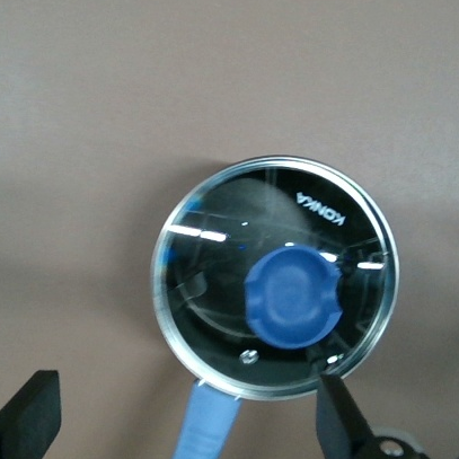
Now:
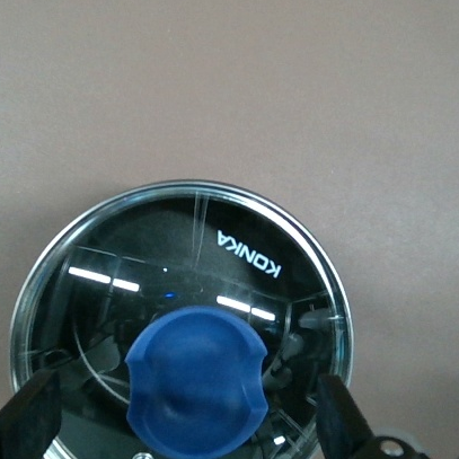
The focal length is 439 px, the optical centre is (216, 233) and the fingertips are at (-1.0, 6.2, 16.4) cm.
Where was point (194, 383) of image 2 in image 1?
[291, 296]
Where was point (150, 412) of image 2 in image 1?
[261, 316]
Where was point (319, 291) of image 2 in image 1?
[372, 236]
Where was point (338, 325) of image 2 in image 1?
[387, 261]
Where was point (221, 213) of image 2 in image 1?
[299, 179]
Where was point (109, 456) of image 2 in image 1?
[217, 359]
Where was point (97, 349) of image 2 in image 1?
[190, 281]
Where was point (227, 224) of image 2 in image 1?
[304, 188]
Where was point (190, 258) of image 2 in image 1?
[264, 214]
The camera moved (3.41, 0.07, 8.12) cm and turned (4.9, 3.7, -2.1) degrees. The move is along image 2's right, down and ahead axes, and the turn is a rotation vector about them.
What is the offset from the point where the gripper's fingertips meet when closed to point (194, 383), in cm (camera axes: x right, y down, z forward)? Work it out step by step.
Match in image 1: (291, 296)
Lens distortion: small
With the camera's turn undone = (291, 296) rotated by (-4.9, -3.7, 2.1) degrees = (260, 336)
Shift in x = 260 - 194 = 66 px
Pixels from centre = 260 - 216 = 44 px
Depth = (focal length * move right - pixels from centre * move ahead) / shift = (439 * 3.41 - 44 * 8.12) / 66 = (1496.99 - 357.28) / 66 = 1139.71 / 66 = 17.3 cm
Right of the camera = (x - centre x) * depth / focal length = (194 - 216) * 17.3 / 439 = -0.9 cm
Down from the camera = (y - centre y) * depth / focal length = (383 - 233) * 17.3 / 439 = 5.9 cm
Offset = (right, down, depth) - fingertips = (-0.9, 5.9, 17.3) - (-1.0, 6.2, 16.4) = (0.1, -0.3, 0.9) cm
Between the fingers? maybe
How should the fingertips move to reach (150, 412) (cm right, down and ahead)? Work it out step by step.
Match in image 1: (261, 316)
Lens distortion: small
With the camera's turn undone = (261, 316) rotated by (-4.9, -3.7, 2.1) degrees = (229, 356)
Shift in x = 229 - 150 = 79 px
Pixels from centre = 229 - 216 = 13 px
Depth = (focal length * move right - pixels from centre * move ahead) / shift = (439 * 3.41 - 13 * 8.12) / 79 = (1496.99 - 105.56) / 79 = 1391.43 / 79 = 17.6 cm
Right of the camera = (x - centre x) * depth / focal length = (150 - 216) * 17.6 / 439 = -2.6 cm
Down from the camera = (y - centre y) * depth / focal length = (412 - 233) * 17.6 / 439 = 7.2 cm
Offset = (right, down, depth) - fingertips = (-2.6, 7.2, 17.6) - (-1.0, 6.2, 16.4) = (-1.6, 1.0, 1.2) cm
Between the fingers? maybe
